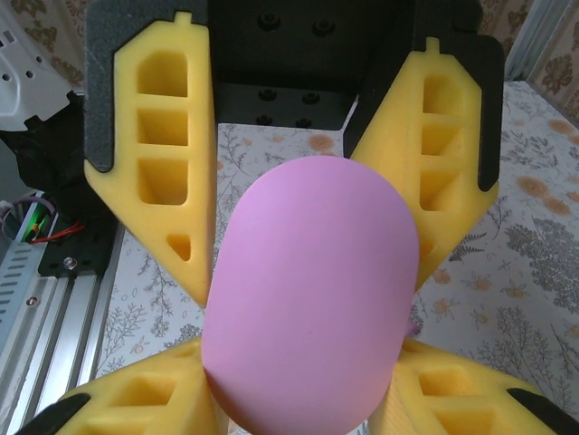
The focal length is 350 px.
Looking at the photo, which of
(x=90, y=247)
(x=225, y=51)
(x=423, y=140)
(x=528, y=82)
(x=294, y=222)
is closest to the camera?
(x=294, y=222)

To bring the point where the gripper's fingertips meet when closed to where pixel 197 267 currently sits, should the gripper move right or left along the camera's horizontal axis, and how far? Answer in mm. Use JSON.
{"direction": "left", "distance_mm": 22}

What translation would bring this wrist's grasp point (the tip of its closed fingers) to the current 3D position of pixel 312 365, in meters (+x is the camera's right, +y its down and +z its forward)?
(0.003, -0.007, -0.026)

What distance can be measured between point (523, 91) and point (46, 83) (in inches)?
29.51

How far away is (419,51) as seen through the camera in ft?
0.276

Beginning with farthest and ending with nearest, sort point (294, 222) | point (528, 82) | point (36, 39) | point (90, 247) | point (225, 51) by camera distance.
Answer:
point (528, 82) → point (36, 39) → point (90, 247) → point (225, 51) → point (294, 222)

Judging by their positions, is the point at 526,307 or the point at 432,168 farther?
the point at 526,307

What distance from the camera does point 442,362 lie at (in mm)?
73

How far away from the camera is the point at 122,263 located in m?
0.401

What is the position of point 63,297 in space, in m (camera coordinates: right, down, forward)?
(-0.243, 0.086, 0.372)

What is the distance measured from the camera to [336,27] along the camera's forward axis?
104 mm

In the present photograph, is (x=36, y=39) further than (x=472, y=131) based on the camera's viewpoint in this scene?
Yes

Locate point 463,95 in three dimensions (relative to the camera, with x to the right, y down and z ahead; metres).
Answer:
(0.042, -0.030, 0.086)

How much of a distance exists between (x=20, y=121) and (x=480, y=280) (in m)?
0.483

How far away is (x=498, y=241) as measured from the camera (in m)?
0.425

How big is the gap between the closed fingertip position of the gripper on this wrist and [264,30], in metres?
0.093

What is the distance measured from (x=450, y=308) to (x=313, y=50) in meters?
0.336

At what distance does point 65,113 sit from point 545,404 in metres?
0.408

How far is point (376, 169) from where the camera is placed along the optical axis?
0.101 meters

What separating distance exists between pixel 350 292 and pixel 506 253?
42.5cm

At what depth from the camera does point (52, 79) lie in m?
0.320

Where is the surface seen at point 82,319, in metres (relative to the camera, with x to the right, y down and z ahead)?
(-0.213, 0.104, 0.356)

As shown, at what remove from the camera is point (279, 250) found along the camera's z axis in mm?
67

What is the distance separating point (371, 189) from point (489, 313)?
367mm

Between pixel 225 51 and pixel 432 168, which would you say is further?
pixel 225 51

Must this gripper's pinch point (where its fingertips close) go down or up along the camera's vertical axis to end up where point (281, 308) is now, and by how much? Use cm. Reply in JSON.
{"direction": "up", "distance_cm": 1.9}

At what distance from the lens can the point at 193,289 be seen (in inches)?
3.05
